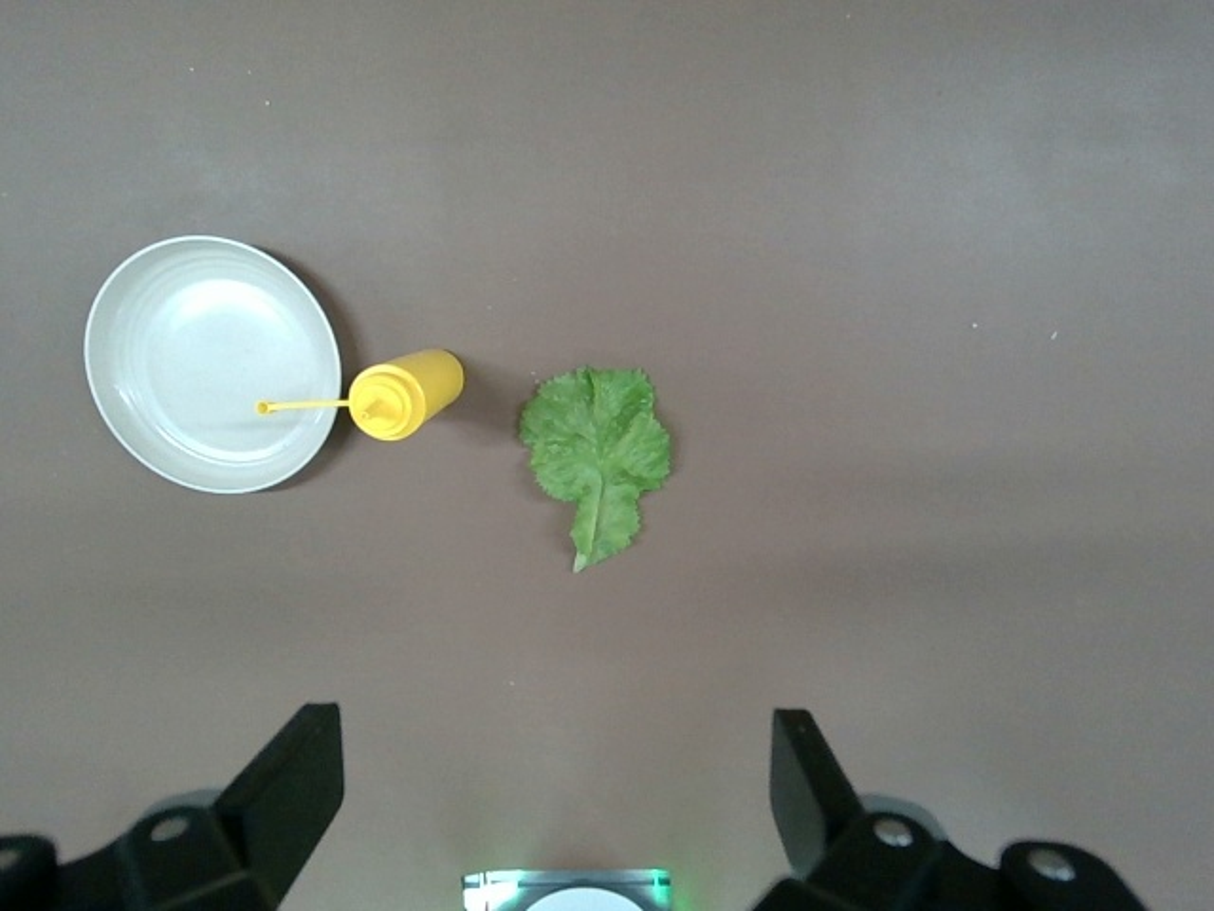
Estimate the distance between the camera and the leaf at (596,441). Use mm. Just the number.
583
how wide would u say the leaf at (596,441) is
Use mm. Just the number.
110
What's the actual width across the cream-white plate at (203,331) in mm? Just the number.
193
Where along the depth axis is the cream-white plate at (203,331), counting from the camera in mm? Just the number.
575
